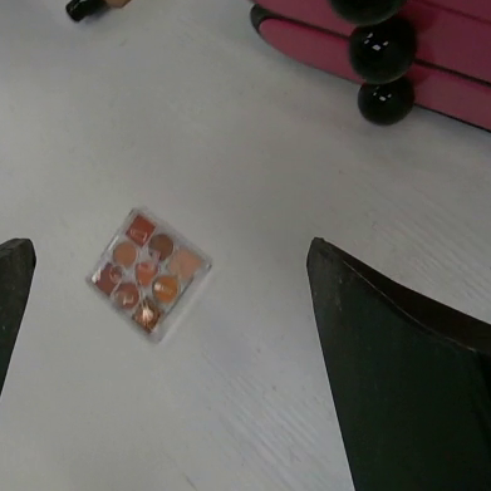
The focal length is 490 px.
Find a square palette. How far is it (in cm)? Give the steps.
Location: (147, 270)
Edges: (119, 313), (176, 232)
Size in the image = √((176 − 119)² + (313 − 232)²) = 99 px
Actual size ≈ 7.1 cm
Distance from the camera = focal length × actual size ÷ size in the image = 490 × 7.1 ÷ 99 = 35.1 cm
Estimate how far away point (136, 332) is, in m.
0.343
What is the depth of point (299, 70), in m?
0.336
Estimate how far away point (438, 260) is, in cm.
28.0
